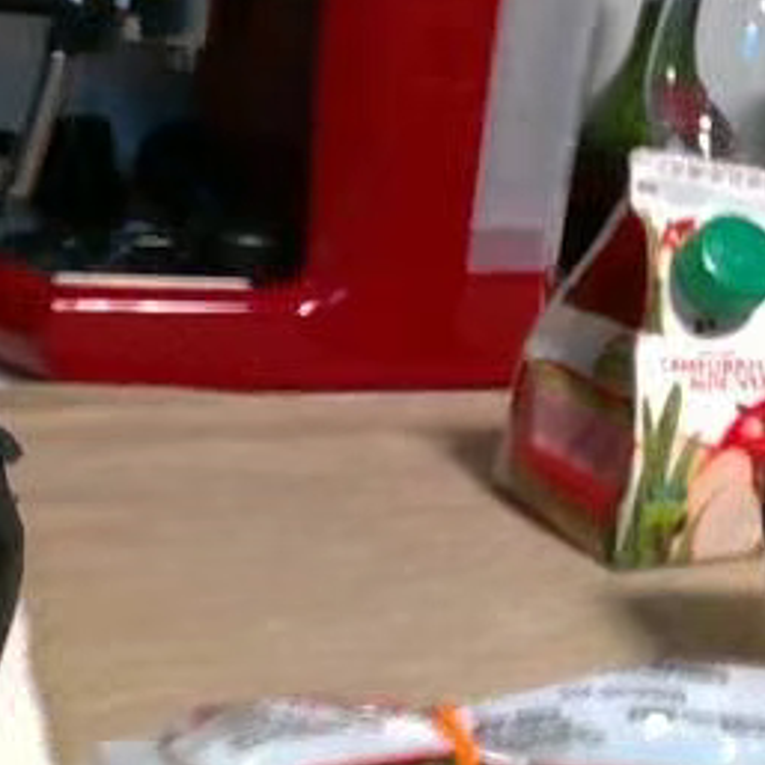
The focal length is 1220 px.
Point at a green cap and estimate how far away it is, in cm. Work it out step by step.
Position in the image: (727, 269)
Edge pixels: (688, 307), (764, 231)
Apparent size = √((764 - 688)² + (307 - 231)²) = 107 px
Physical size ≈ 3.1 cm
Depth = focal length · physical size / apparent size = 1220 · 3.1 / 107 = 35.3 cm
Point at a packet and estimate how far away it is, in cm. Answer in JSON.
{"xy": [680, 352], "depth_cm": 34.7}
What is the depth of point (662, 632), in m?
0.315
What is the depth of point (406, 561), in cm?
34.1
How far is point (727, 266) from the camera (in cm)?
34.3
